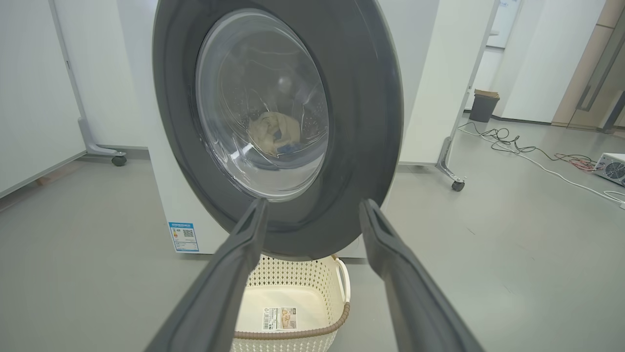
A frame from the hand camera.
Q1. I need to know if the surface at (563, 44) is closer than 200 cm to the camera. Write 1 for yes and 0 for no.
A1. 0

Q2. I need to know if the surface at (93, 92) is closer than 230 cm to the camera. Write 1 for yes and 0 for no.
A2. 1

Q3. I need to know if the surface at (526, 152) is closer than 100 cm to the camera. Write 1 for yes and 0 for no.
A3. 0

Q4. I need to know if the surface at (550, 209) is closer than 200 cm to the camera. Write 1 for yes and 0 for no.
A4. 1

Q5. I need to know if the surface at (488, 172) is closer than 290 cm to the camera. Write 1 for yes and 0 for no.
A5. 1

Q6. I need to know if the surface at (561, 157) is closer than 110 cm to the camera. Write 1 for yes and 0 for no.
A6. 0

